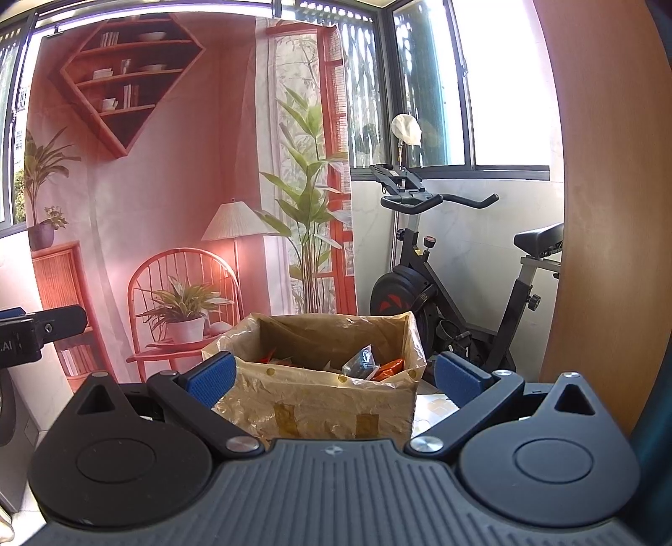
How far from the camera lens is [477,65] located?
1209mm

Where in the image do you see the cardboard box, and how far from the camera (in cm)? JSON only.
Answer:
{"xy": [336, 403], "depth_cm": 36.5}

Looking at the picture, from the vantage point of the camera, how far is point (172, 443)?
0.051 meters

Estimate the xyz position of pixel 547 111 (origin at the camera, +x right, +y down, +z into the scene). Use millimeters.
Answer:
(841, -646, 889)

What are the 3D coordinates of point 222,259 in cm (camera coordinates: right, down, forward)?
(-37.2, -6.0, 101.6)

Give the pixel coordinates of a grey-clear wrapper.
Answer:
(360, 361)

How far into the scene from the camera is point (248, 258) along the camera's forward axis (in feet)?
3.498

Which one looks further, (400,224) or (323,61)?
(400,224)

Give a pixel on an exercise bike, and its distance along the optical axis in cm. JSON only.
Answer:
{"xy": [402, 292], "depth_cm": 142.8}

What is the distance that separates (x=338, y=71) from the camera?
108.7 centimetres

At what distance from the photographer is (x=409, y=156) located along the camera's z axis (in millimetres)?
1749

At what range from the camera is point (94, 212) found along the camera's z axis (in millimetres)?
752

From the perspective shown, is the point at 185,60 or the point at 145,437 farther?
the point at 185,60

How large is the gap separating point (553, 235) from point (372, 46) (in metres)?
1.696

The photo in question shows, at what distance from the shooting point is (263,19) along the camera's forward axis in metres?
0.873

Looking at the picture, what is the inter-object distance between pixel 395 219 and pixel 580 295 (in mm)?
1331

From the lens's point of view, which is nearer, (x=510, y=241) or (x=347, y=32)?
(x=510, y=241)

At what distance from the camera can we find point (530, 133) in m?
1.091

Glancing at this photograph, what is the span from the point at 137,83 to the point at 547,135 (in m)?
1.572

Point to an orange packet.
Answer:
[389, 370]

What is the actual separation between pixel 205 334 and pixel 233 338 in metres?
0.616
